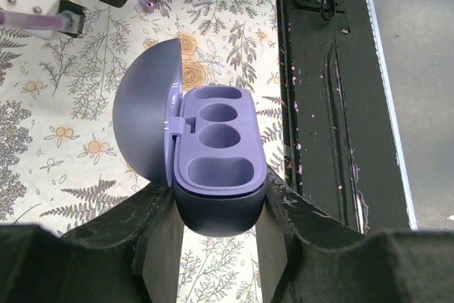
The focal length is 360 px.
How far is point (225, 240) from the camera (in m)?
0.340
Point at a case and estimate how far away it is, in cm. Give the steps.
Position in the image: (188, 137)
Endpoints: (129, 67), (261, 205)
Size in the image = √((261 − 129)² + (205 − 67)²) = 191 px
Physical size ≈ 5.7 cm
Distance from the camera = focal length × physical size ÷ size in the image = 360 × 5.7 ÷ 191 = 10.7 cm
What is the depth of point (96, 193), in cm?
33.5
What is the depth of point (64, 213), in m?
0.324
